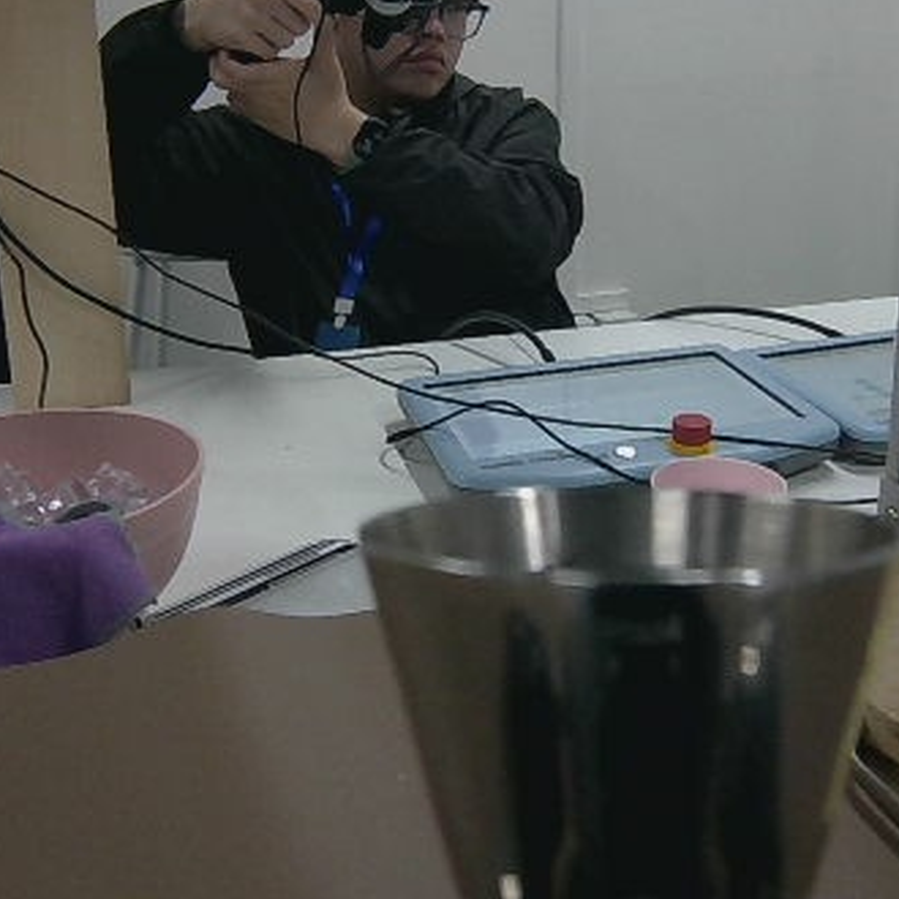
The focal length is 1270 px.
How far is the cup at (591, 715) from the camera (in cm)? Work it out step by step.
Actual span ~ 5.0 cm
Endpoints: (407, 715), (856, 715)
Apparent span = 856 - 407 = 449 px
Depth = focal length * actual span / apparent span = 1270 * 5.0 / 449 = 14.1 cm
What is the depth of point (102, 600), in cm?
60.2
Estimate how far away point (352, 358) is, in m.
1.20
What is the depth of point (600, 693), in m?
0.13
